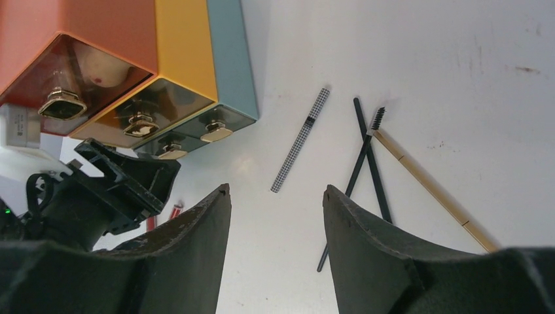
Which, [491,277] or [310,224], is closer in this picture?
[491,277]

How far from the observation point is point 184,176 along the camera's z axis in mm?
421

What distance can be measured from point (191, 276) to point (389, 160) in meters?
0.231

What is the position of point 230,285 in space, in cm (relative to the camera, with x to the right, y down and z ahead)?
(-6.0, 15.7, 34.4)

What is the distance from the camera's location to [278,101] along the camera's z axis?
35.1 centimetres

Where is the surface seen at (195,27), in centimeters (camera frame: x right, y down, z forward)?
(-8.9, -13.7, 29.6)

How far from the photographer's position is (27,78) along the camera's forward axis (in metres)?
0.213

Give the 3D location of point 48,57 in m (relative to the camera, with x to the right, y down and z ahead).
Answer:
(-0.164, -0.070, 0.198)

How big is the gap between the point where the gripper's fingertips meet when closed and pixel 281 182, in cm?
17.8

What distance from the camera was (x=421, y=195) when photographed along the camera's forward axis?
0.250 metres

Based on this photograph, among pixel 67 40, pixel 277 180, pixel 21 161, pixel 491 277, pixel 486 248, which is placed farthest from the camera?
pixel 277 180

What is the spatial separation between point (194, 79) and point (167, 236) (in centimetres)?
21.8

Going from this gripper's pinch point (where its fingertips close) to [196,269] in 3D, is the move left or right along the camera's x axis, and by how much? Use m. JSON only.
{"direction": "left", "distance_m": 0.024}

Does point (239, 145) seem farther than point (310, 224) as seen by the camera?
Yes

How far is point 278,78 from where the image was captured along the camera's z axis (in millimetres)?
357

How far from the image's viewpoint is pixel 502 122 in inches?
8.96

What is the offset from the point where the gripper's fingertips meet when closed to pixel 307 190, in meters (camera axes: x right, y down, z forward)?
(0.032, 0.020, 0.161)

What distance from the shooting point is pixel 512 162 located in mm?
220

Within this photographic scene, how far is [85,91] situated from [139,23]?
0.243ft

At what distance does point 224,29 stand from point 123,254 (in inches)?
13.49

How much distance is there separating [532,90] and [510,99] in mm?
14

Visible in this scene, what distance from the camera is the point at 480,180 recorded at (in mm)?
229

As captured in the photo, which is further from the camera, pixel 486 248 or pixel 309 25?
pixel 309 25

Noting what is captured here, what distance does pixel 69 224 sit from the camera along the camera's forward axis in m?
0.244

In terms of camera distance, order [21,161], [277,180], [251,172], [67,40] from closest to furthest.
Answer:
1. [67,40]
2. [21,161]
3. [277,180]
4. [251,172]

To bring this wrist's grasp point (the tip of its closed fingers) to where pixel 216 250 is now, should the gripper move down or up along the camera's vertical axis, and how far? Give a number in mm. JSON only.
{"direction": "down", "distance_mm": 21}

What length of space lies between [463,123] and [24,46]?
36.0 centimetres
